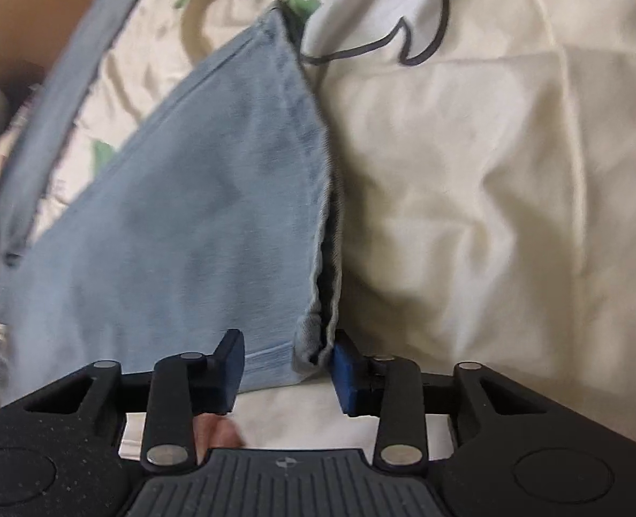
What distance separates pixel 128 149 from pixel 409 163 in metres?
0.263

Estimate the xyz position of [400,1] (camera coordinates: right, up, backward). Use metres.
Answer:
(0.042, 0.124, -0.161)

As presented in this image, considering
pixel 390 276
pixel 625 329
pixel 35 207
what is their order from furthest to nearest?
1. pixel 35 207
2. pixel 390 276
3. pixel 625 329

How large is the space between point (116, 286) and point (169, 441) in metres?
0.288

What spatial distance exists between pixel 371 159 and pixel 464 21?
0.080 metres

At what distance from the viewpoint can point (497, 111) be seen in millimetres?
133

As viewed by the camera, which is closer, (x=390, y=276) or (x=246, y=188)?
(x=390, y=276)

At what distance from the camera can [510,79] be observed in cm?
12.9

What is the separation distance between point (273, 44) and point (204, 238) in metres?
0.125

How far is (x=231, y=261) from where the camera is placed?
223mm

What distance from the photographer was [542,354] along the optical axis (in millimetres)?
122

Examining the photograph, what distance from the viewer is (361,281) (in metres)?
0.175

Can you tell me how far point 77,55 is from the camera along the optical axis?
49.9cm

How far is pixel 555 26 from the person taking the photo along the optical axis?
0.120 m

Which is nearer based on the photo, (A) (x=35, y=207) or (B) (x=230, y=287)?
(B) (x=230, y=287)

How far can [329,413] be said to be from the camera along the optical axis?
0.184 metres

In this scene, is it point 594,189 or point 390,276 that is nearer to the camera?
point 594,189

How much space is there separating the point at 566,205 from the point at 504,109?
1.68 inches

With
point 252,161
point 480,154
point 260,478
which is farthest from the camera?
point 252,161

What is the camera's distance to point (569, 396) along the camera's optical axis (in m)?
0.117

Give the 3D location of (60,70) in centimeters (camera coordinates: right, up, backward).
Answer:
(-46.6, 34.2, -55.4)

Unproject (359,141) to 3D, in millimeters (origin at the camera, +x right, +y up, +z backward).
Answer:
(20, 54, -180)

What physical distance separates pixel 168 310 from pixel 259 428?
0.348 ft
